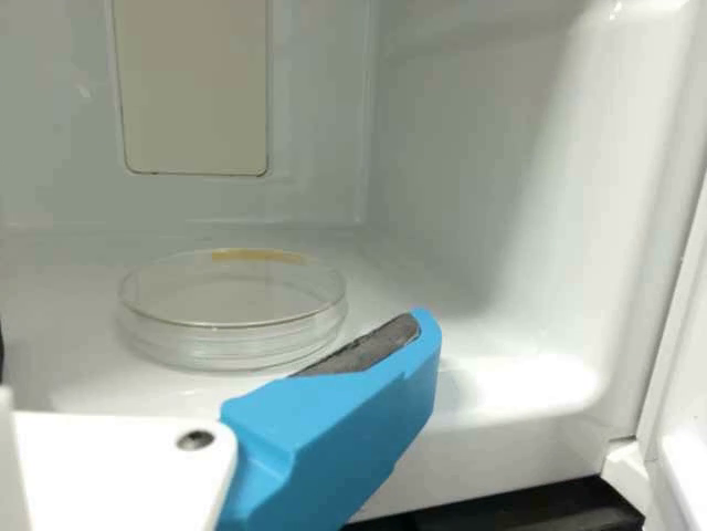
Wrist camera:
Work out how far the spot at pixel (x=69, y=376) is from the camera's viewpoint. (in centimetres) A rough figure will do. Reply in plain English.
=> The spot at pixel (x=69, y=376) has a depth from the camera of 17 centimetres.
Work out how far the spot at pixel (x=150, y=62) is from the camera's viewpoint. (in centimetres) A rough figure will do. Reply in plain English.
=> The spot at pixel (x=150, y=62) has a depth from the camera of 34 centimetres.
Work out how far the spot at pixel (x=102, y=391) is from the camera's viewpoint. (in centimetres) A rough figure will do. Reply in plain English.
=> The spot at pixel (x=102, y=391) has a depth from the camera of 16 centimetres.
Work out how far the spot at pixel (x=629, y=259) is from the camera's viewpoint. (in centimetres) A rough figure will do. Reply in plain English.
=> The spot at pixel (x=629, y=259) has a depth from the camera of 16 centimetres.
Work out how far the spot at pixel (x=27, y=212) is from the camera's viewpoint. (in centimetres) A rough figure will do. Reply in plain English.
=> The spot at pixel (x=27, y=212) has a depth from the camera of 35 centimetres.
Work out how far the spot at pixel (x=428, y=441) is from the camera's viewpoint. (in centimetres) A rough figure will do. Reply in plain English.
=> The spot at pixel (x=428, y=441) has a depth from the camera of 15 centimetres.
